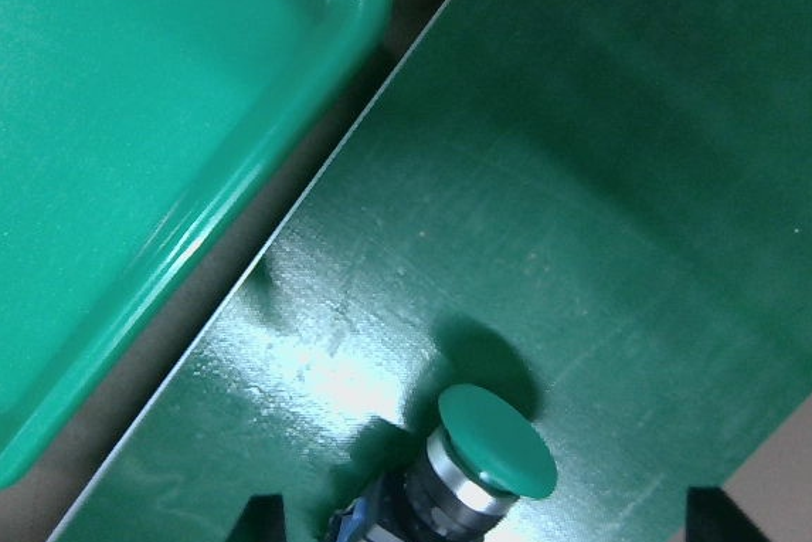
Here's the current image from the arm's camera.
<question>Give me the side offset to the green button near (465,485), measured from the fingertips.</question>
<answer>0.004 m left</answer>
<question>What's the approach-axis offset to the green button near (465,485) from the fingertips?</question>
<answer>approximately 0.010 m</answer>
